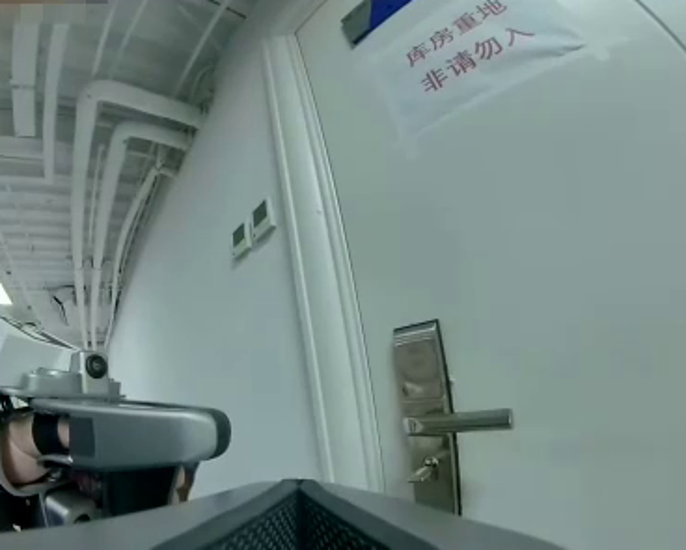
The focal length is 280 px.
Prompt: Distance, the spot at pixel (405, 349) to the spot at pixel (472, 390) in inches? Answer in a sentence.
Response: In the real scene, the spot at pixel (405, 349) and the spot at pixel (472, 390) are separated by 4.3 in, point to point.

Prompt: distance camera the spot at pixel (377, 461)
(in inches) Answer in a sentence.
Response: From the lens, the spot at pixel (377, 461) is about 15.6 in away.

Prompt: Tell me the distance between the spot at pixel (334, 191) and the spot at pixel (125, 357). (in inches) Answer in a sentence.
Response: The actual distance between the spot at pixel (334, 191) and the spot at pixel (125, 357) is close to 116.9 in.

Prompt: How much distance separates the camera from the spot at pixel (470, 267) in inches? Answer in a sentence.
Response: Seen from the camera, the spot at pixel (470, 267) lies at a depth of 14.3 in.

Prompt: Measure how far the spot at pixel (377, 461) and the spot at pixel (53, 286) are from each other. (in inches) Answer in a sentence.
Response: Measured in 3D, the distance from the spot at pixel (377, 461) to the spot at pixel (53, 286) is 148.6 in.

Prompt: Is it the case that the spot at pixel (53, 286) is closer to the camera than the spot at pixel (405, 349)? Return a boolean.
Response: False

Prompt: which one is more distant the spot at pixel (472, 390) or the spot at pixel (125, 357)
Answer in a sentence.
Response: From the camera's viewpoint, the farther of the spot at pixel (472, 390) and the spot at pixel (125, 357) is the spot at pixel (125, 357).

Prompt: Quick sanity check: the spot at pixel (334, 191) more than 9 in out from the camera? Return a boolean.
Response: True

